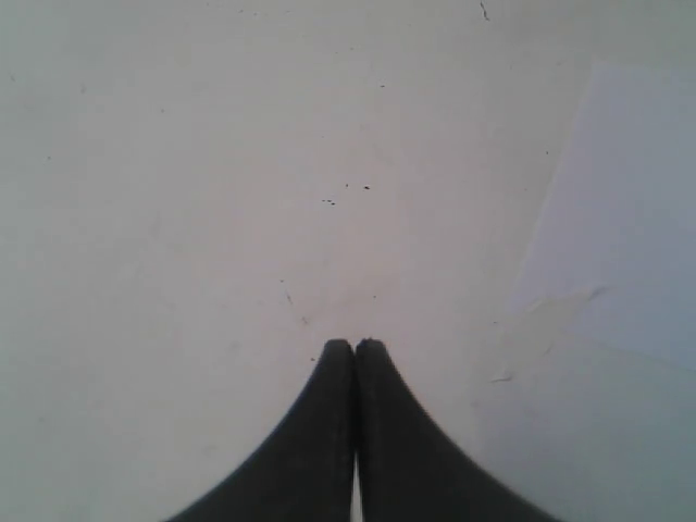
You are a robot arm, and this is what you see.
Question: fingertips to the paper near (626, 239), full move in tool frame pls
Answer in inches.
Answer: right by 5.4in; down by 0.9in; forward by 5.9in

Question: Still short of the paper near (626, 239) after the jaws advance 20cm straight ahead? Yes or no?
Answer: no

